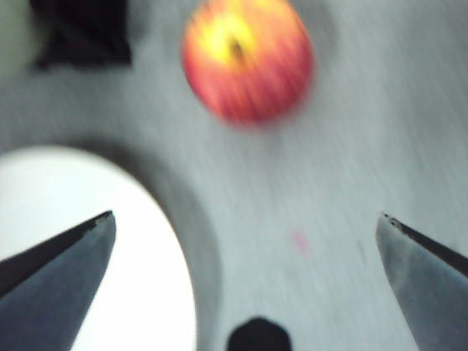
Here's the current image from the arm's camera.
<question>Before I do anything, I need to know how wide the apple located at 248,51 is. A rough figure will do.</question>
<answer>3 inches.</answer>
